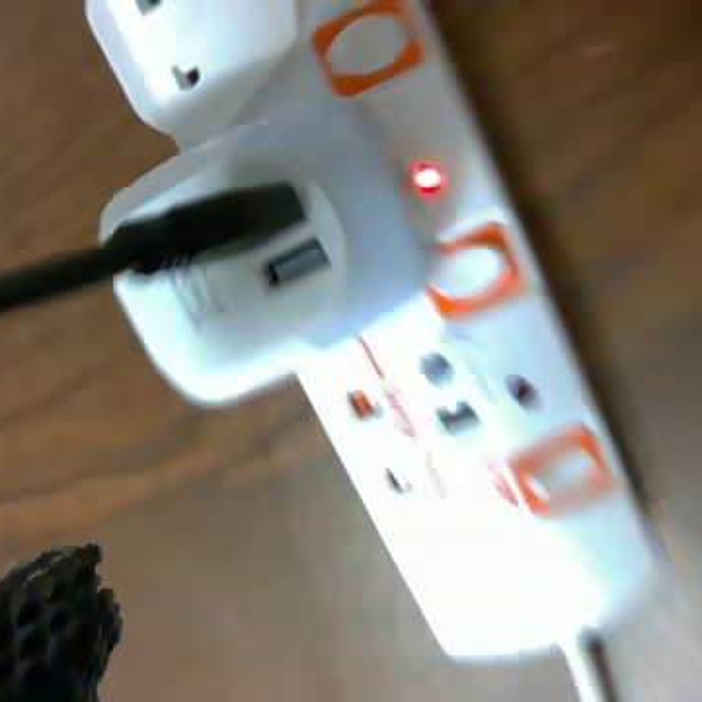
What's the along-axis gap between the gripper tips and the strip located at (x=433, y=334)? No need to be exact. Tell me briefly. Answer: Around 6 cm to go.
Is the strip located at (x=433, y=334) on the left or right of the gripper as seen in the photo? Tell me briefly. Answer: From what I can see, right.
